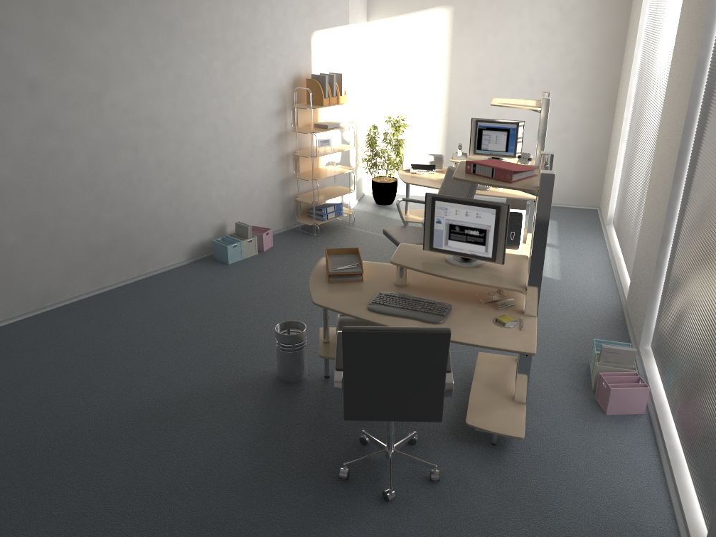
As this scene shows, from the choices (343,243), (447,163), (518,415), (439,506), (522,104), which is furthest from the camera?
(447,163)

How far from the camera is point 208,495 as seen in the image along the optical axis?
3.31 meters

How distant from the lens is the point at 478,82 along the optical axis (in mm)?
7651

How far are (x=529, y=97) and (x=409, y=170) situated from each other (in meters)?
2.05

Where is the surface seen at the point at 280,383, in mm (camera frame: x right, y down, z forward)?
(-526, 781, 4277)

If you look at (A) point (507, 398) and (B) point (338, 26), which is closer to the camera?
(A) point (507, 398)

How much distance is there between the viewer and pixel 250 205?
21.8 feet

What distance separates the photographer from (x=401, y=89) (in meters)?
7.93

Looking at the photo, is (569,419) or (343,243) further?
(343,243)

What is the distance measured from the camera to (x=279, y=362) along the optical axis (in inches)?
168

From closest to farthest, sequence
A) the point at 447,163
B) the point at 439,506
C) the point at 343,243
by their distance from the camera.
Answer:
the point at 439,506, the point at 343,243, the point at 447,163

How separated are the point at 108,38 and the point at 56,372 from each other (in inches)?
105

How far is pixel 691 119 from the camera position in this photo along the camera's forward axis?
13.0 ft

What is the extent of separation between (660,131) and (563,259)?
1.90 metres

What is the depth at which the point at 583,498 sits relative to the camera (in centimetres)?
330

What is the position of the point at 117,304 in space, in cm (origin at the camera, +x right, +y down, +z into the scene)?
(-205, 31, 537)

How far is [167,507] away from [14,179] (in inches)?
118

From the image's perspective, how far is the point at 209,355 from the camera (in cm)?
460

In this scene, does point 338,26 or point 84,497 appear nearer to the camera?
point 84,497

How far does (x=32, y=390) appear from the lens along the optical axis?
420 centimetres

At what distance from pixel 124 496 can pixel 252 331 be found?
1.84 m

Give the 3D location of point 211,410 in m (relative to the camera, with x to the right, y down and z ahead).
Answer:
(-0.93, 0.90, 3.99)

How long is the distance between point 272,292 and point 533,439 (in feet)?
8.87
